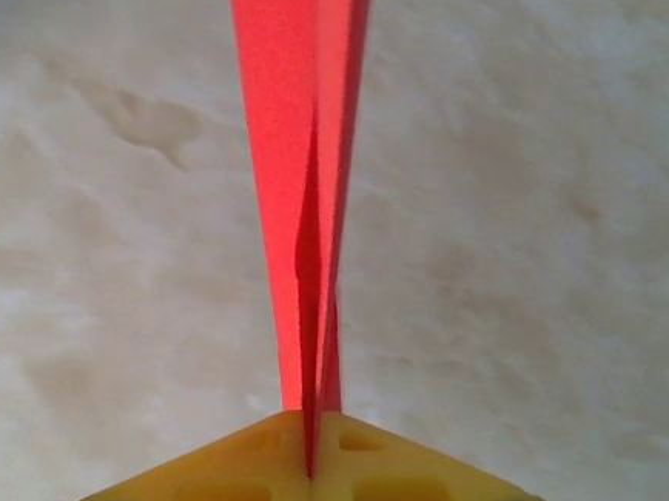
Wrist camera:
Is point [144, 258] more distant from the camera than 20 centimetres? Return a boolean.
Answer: True
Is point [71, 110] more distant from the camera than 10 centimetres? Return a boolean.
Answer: True
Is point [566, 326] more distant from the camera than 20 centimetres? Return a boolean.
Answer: True
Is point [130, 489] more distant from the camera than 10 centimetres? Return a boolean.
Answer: False
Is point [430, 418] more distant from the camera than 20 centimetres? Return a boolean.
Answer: True
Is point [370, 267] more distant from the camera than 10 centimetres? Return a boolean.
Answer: True
